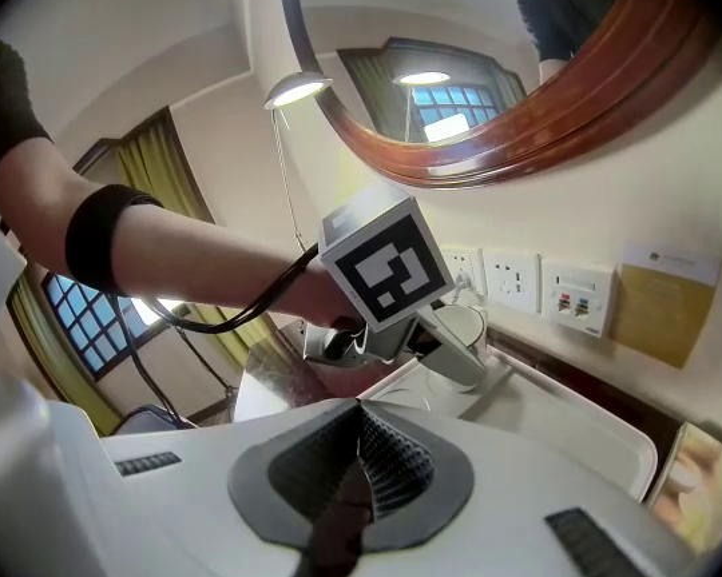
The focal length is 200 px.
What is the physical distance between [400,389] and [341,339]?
0.154 meters

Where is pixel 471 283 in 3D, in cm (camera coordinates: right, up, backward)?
(20.0, 0.9, -34.0)

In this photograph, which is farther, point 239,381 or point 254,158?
point 239,381

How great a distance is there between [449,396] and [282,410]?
31.3 cm

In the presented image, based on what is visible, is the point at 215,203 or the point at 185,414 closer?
the point at 215,203

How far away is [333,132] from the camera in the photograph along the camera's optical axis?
525 mm

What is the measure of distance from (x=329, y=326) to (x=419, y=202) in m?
0.315

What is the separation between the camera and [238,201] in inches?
40.90

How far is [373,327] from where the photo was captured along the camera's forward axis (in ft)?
0.446

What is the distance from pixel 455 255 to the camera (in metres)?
0.349

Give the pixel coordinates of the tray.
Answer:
(571,424)

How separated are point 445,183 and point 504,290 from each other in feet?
0.605

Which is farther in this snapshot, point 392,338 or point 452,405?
point 452,405

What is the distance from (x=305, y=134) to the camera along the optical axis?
71.3 cm

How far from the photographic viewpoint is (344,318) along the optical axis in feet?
0.609

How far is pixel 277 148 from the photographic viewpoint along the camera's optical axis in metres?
1.028

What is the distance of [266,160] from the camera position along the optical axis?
103.0 centimetres

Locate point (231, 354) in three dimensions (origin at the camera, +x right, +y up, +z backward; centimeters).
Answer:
(-95.7, -48.6, -129.5)

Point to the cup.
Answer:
(463, 327)
